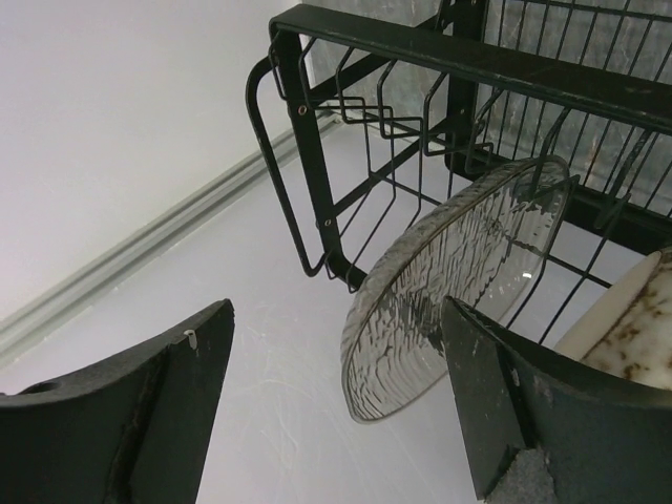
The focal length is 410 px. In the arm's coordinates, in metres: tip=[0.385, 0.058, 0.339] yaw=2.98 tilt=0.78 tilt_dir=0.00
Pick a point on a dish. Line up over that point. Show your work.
Dish: pixel (462, 264)
Spot straight below the gripper: (363, 280)
Offset right in the image: about 0.013 m
Offset up in the image: about -0.045 m, ignoring height (the point only appears above the landing spot because of the viewpoint)
Image right, in the arm's axes = (cos(yaw), sin(yaw)) = (cos(2.98), sin(2.98)) = (-0.987, 0.161)
Image up, in the arm's axes = (-sin(yaw), cos(yaw)) = (-0.161, -0.987)
Move = offset right * image right + offset up * image up = 0.013 * (-0.987, 0.161) + (-0.045) * (-0.161, -0.987) = (-0.006, 0.047) m
Goal = tip + move = (0.385, 0.058) + (-0.006, 0.047) = (0.379, 0.105) m
Distance to move = sqrt((-0.006)^2 + 0.047^2) = 0.047 m
Lined up already (within 0.02 m)? 0.047 >= 0.02, so no
